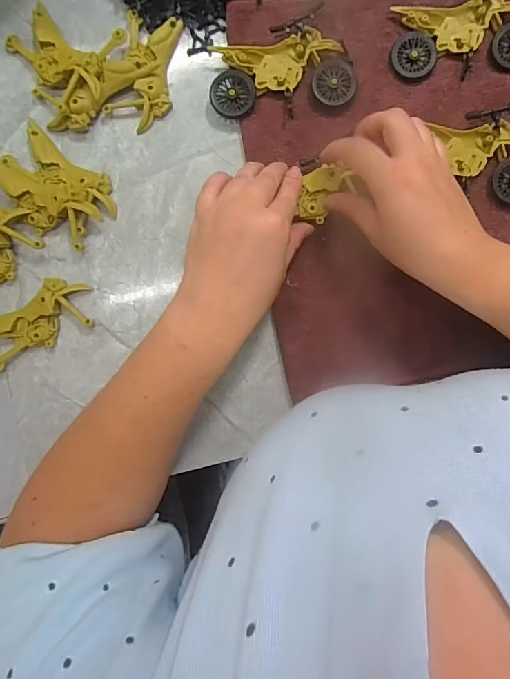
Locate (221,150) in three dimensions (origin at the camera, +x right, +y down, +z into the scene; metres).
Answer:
(-0.028, -0.163, 0.347)

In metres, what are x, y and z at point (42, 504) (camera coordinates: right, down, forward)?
(-0.134, 0.104, 0.295)

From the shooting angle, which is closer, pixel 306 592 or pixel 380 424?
pixel 306 592

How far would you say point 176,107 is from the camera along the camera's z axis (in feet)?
1.140

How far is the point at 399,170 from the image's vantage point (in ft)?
0.820

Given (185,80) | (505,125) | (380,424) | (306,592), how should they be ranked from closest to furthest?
(306,592) < (380,424) < (505,125) < (185,80)

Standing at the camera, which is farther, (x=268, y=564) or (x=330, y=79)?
(x=330, y=79)

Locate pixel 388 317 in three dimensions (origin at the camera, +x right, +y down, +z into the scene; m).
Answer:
(0.110, -0.020, 0.333)

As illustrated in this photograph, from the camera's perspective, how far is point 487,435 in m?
0.234

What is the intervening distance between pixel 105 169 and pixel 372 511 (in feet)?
1.080

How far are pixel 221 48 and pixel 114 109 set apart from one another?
104mm

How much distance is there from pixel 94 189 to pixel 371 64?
0.255 meters

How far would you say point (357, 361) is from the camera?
1.113ft

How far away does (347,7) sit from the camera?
323 mm

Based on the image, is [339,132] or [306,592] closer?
[306,592]

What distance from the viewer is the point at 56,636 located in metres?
0.249

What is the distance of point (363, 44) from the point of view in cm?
32.3

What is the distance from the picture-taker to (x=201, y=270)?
10.75 inches

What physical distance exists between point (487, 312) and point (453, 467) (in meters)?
0.106

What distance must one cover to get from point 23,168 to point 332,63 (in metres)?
0.270

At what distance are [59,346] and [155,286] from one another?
3.73 inches

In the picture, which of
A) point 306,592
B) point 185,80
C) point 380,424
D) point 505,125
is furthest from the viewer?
point 185,80

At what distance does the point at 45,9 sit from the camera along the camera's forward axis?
349 mm
